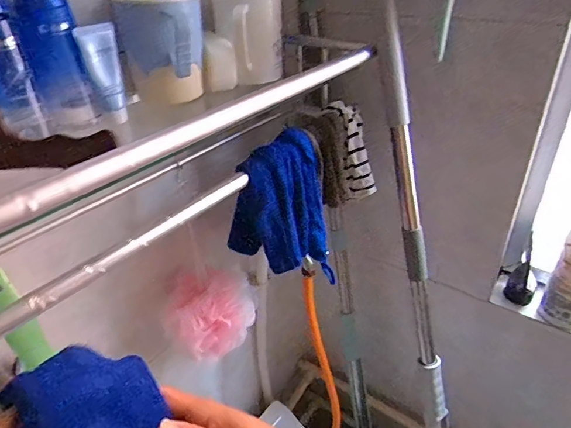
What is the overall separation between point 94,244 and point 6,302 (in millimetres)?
137

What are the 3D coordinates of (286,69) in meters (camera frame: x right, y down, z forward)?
(0.002, -0.219, 0.641)

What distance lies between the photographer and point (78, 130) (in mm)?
418

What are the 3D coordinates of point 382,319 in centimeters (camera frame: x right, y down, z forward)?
(19.9, 21.8, 87.5)

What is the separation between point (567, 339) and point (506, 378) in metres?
0.144

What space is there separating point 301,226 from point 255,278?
293 mm

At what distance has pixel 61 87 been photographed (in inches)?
15.60

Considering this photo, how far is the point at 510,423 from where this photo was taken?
835 mm

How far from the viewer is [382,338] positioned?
891mm

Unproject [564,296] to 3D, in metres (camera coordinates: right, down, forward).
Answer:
(0.441, 0.131, 0.670)

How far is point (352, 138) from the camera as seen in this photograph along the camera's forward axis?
625mm

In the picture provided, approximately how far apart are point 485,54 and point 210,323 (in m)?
0.544

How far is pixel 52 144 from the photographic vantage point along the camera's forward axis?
0.328 m

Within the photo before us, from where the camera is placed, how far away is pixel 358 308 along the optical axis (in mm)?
881

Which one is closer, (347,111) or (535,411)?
(347,111)

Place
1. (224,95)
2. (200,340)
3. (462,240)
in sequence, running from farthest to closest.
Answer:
(462,240)
(200,340)
(224,95)

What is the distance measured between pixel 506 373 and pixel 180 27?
0.778 m

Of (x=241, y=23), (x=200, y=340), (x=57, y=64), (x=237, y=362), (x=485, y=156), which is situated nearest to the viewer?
(x=57, y=64)

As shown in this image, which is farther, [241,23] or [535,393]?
[535,393]

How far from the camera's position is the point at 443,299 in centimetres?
79.4

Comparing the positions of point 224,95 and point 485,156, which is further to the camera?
point 485,156

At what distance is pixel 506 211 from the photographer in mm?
692

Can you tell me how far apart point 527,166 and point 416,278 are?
0.737 feet
